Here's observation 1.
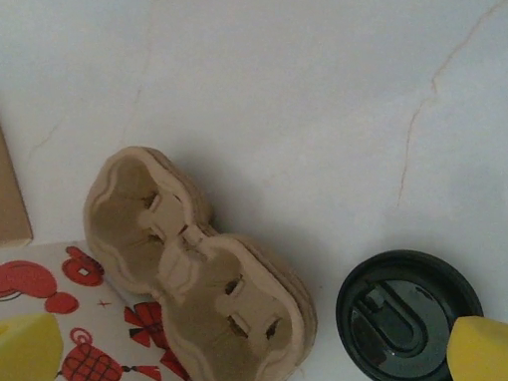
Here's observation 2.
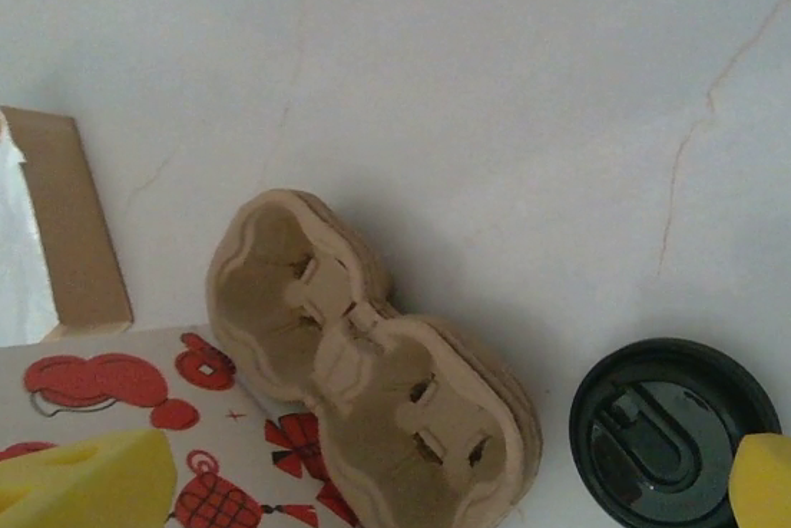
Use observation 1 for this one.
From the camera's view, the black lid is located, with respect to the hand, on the right.
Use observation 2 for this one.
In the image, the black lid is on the right.
